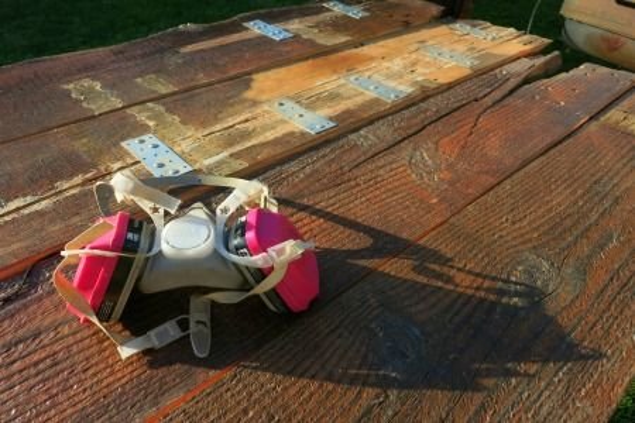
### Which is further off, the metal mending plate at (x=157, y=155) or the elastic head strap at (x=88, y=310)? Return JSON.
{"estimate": "metal mending plate"}

